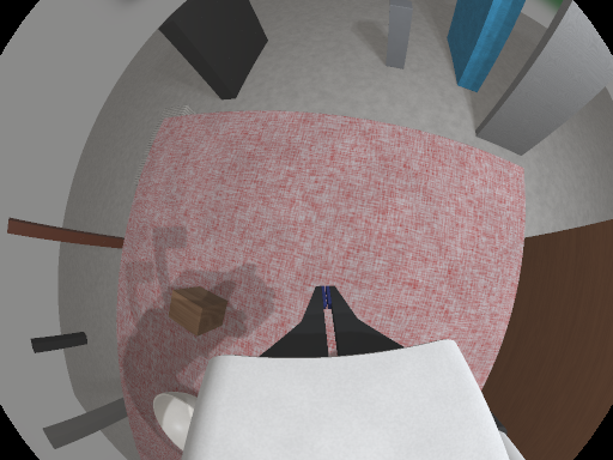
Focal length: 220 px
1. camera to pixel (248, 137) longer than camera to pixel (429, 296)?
Yes
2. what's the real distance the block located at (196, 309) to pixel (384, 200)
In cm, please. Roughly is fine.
23 cm
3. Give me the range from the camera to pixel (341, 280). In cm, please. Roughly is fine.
22 cm
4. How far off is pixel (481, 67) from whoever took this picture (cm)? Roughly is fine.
81 cm
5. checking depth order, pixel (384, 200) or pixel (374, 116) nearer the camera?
Pixel (384, 200)
